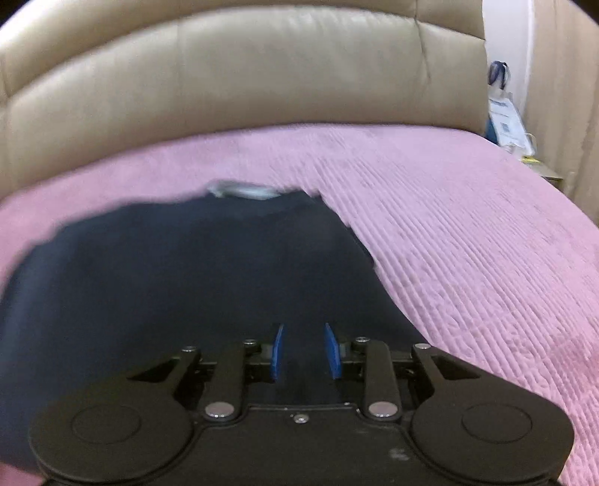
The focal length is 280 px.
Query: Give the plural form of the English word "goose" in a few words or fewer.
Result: Geese
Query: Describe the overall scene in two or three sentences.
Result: A dark piece of fabric, apparently a garment, lies on a bed with a pink ribbed cover and a padded beige headboard. A black gripper with two blue-tipped fingers is in the foreground. A curtain and a few small items are visible at the upper right.
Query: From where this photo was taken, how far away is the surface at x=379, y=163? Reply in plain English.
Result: From the look of it, the surface at x=379, y=163 is 50.4 cm from the camera.
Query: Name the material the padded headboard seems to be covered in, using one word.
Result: Leather
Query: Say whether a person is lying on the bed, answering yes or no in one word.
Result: No
